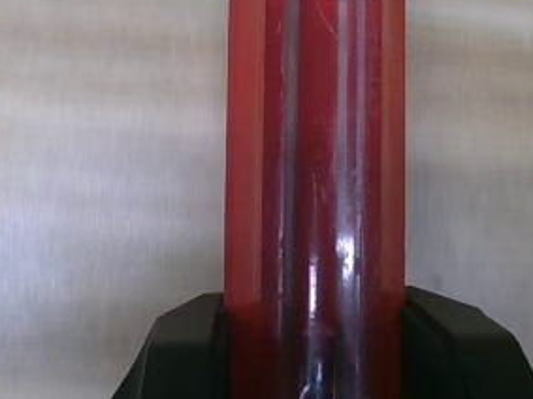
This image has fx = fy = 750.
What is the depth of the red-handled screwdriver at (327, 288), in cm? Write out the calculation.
Real span ≈ 2.2 cm
Edges: (225, 287), (404, 290)
Span in pixels = sqrt((404 - 225)^2 + (290 - 287)^2) = 179 px
Depth = focal length * real span / span in pixels = 750 * 2.2 / 179 = 9.2 cm
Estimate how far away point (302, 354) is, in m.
0.089
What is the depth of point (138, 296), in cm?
11.1
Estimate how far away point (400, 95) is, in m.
0.095
